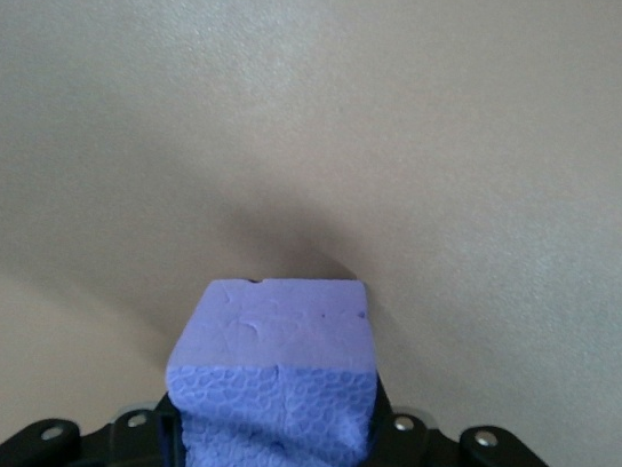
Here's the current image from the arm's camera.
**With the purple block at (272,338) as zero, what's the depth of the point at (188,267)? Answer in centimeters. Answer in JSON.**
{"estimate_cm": 5.1}

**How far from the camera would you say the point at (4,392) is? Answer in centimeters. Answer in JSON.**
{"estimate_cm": 19.7}

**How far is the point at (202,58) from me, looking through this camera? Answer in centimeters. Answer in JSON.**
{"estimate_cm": 16.0}

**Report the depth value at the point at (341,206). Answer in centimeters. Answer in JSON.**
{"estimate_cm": 16.8}

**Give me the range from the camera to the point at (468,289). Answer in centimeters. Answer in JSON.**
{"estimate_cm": 17.2}

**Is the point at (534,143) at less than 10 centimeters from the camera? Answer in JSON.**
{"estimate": false}

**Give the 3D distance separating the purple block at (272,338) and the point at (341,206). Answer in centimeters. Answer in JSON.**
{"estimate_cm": 6.2}

